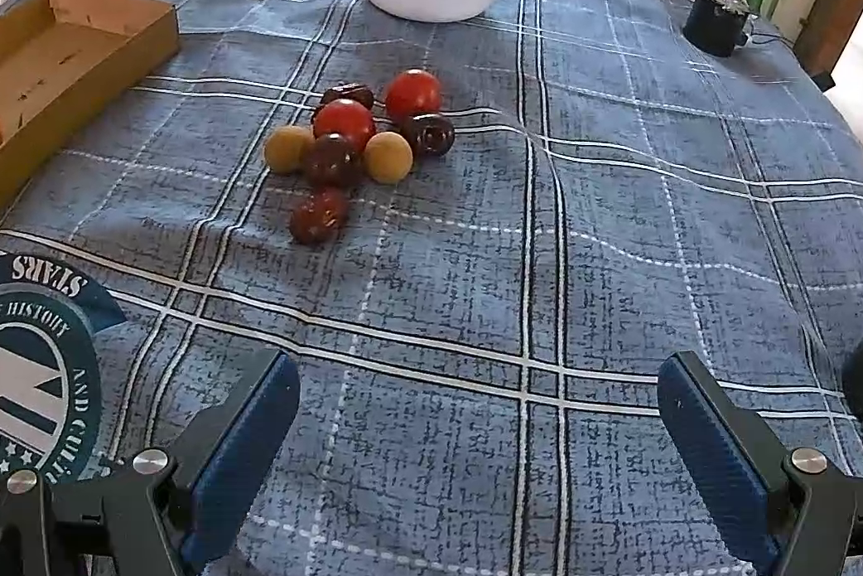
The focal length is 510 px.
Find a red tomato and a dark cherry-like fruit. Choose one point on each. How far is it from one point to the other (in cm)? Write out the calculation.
Red tomato: pixel (413, 93), depth ≈ 27.9 cm
Dark cherry-like fruit: pixel (431, 134), depth ≈ 27.1 cm
Gap across the image ≈ 2.8 cm
Depth gap = 27.9 - 27.1 = 0.8 cm
Distance = √(gap across the image² + depth gap²) = √(2.8² + 0.8²) = 2.9 cm
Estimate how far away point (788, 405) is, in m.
0.198
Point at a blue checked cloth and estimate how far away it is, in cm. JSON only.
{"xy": [478, 530], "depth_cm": 15.3}
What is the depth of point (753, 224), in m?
0.283
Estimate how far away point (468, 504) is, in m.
0.159
